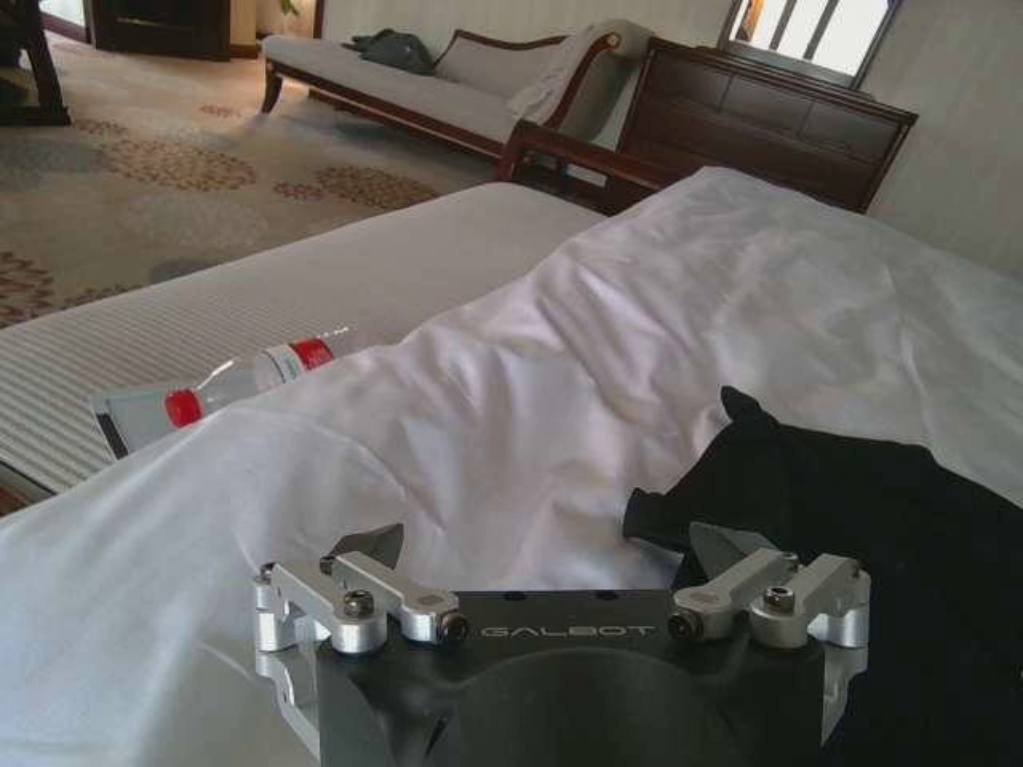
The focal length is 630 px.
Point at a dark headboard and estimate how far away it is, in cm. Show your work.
Position in the image: (708, 107)
Opposite edges: (636, 94), (887, 169)
Size in pixels = √((887 − 636)² + (169 − 94)²) = 262 px
Real size ≈ 110.2 cm
Depth = focal length × real size / size in pixels = 630 × 110.2 / 262 = 265.0 cm
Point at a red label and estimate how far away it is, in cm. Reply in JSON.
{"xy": [314, 352], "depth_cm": 60.8}
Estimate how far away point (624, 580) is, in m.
0.315
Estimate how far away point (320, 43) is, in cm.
326.6
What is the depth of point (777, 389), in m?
0.534
